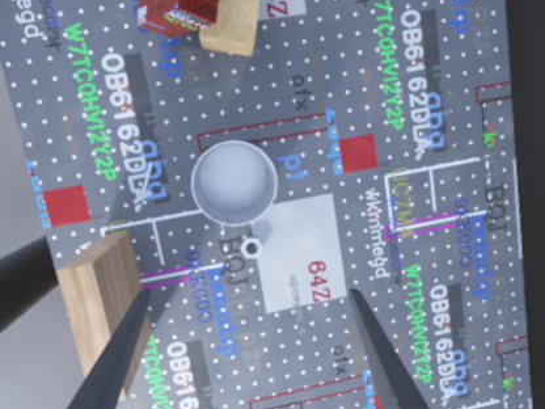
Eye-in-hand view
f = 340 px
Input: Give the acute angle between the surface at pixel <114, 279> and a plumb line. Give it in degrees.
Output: 0 deg
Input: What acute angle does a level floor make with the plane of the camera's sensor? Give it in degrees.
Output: 13 deg
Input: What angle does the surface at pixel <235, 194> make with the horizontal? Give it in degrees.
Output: 0 deg
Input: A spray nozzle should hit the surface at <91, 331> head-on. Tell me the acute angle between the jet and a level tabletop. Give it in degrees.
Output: 90 deg
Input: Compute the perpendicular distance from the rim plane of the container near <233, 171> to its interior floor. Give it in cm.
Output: 7.0 centimetres
